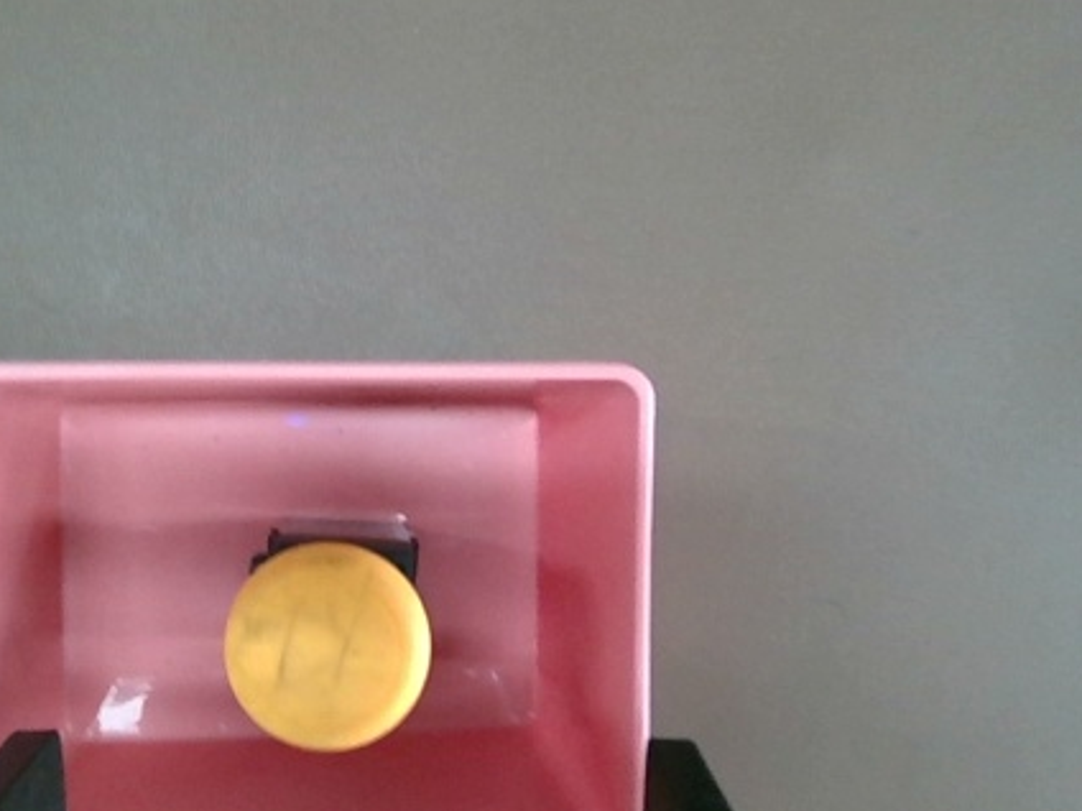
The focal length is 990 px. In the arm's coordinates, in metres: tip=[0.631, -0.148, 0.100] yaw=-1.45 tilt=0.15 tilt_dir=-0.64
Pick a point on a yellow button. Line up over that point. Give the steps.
Yellow button: at (327, 643)
Going straight down, the gripper lands at: (357, 727)
Offset right in the image ≈ -0.005 m
Offset up in the image ≈ 0.016 m
Image right, in the arm's axes = (cos(yaw), sin(yaw)) = (cos(-1.45), sin(-1.45)) = (0.121, -0.993)
Image up, in the arm's axes = (-sin(yaw), cos(yaw)) = (0.993, 0.121)
Move = offset right * image right + offset up * image up = -0.005 * (0.121, -0.993) + 0.016 * (0.993, 0.121) = (0.015, 0.007) m
New position = tip + move = (0.631, -0.148) + (0.015, 0.007) = (0.646, -0.141) m
Length of the move = sqrt(0.015^2 + 0.007^2) = 0.017 m
Lined up to begin with (within 0.02 m)? 0.017 < 0.02, so yes
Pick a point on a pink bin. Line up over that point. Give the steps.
Pink bin: at (100, 496)
Going straight down, the gripper lands at: (357, 727)
Offset right in the image ≈ -0.062 m
Offset up in the image ≈ 0.036 m
Image right, in the arm's axes = (cos(yaw), sin(yaw)) = (cos(-1.45), sin(-1.45)) = (0.121, -0.993)
Image up, in the arm's axes = (-sin(yaw), cos(yaw)) = (0.993, 0.121)
Move = offset right * image right + offset up * image up = -0.062 * (0.121, -0.993) + 0.036 * (0.993, 0.121) = (0.028, 0.066) m
New position = tip + move = (0.631, -0.148) + (0.028, 0.066) = (0.659, -0.082) m
Length of the move = sqrt(0.028^2 + 0.066^2) = 0.072 m
Lined up to begin with (within 0.02 m)? 0.072 >= 0.02, so no
